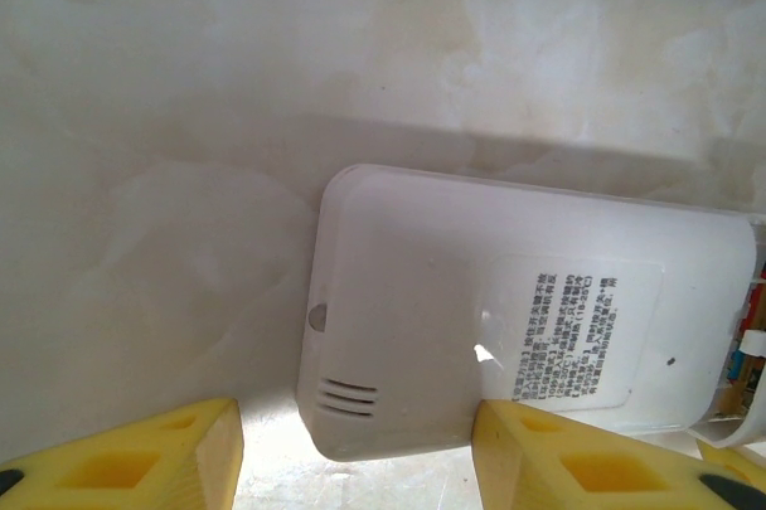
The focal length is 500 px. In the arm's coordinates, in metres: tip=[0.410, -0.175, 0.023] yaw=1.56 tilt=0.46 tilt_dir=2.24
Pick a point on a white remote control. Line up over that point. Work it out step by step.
White remote control: pixel (464, 314)
Where the gripper would land: (358, 423)
Gap right in the picture ≈ 0.016 m
Gap up in the picture ≈ 0.023 m
Picture right, in the arm's axes = (cos(yaw), sin(yaw)) = (cos(1.56), sin(1.56)) = (0.011, 1.000)
Picture up, in the arm's axes = (-sin(yaw), cos(yaw)) = (-1.000, 0.011)
Move = gap right × picture right + gap up × picture up = 0.016 × (0.011, 1.000) + 0.023 × (-1.000, 0.011) = (-0.023, 0.016) m
Goal = tip + move = (0.410, -0.175) + (-0.023, 0.016) = (0.387, -0.159) m
Distance to move = √((-0.023)² + 0.016²) = 0.028 m
Lined up to begin with (within 0.02 m)? 0.028 ≥ 0.02, so no
